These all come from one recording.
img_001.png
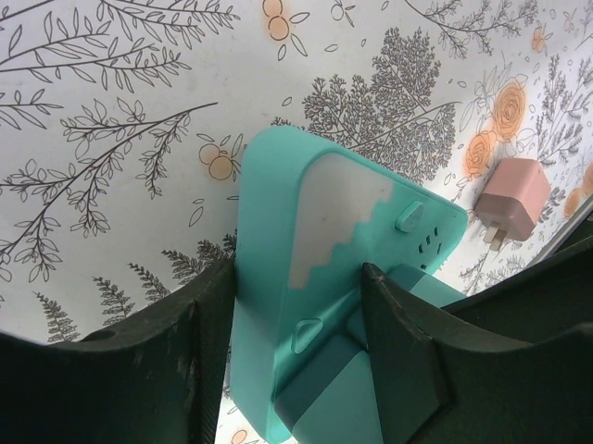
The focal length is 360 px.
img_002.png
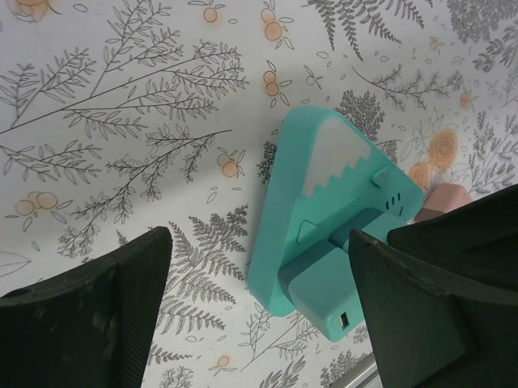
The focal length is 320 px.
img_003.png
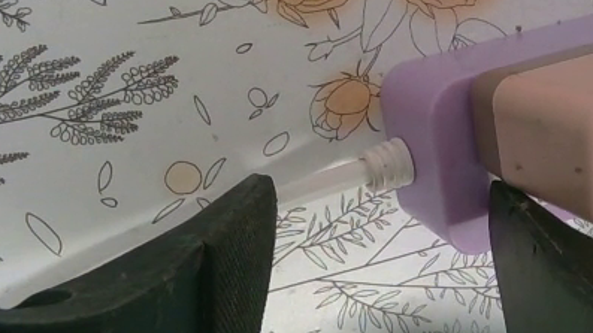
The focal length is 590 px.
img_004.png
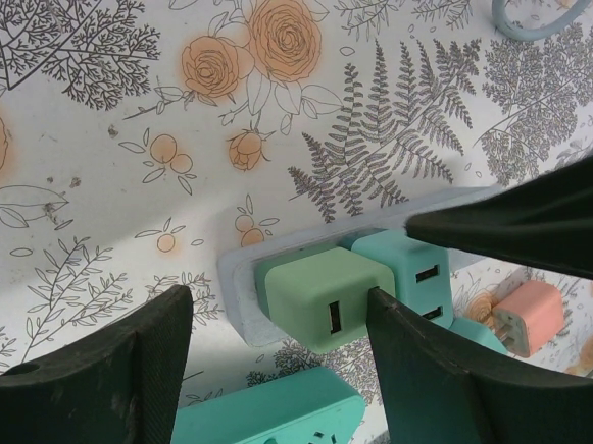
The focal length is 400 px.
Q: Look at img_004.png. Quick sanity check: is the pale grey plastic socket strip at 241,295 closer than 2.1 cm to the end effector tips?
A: No
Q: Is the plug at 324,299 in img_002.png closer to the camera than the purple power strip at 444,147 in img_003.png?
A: No
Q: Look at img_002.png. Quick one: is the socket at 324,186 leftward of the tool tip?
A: No
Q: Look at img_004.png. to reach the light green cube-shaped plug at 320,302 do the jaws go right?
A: Yes
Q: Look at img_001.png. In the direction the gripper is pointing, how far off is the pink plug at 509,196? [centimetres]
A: 8.5
